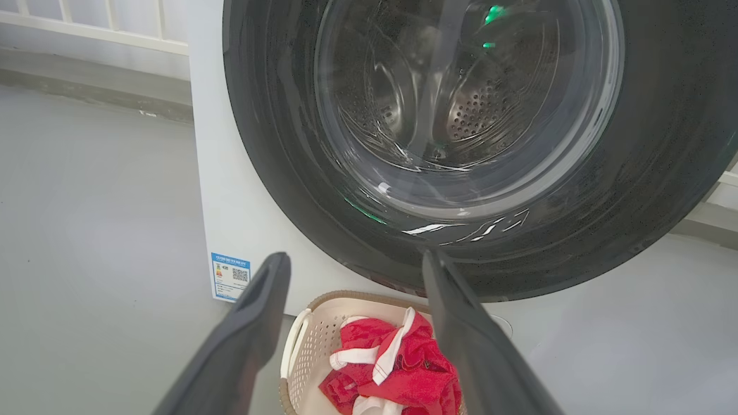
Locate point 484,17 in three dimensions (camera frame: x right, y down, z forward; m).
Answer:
(0.123, -0.203, 0.366)

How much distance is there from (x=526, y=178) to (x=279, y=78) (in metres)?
0.31

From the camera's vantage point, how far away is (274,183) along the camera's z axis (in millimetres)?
421

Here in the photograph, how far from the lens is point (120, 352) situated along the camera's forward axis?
51.1cm

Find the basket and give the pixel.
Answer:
[298, 382]

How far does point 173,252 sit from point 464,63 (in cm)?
64.7

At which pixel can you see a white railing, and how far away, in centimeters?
(60, 24), 105.5 centimeters

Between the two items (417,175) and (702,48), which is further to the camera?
(417,175)

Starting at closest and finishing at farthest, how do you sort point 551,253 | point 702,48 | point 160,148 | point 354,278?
point 702,48 → point 551,253 → point 354,278 → point 160,148

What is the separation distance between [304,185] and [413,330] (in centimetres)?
23.3

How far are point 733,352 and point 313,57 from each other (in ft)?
3.62

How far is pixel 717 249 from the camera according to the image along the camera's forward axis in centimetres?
117.4

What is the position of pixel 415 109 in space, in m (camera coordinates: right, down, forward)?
(0.059, -0.124, 0.436)

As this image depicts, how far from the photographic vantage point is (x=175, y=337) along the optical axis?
547mm

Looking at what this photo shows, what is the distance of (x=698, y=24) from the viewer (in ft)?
0.93

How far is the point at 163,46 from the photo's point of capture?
1.06 metres

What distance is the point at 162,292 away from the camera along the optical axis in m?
0.61

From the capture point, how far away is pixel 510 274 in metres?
0.40
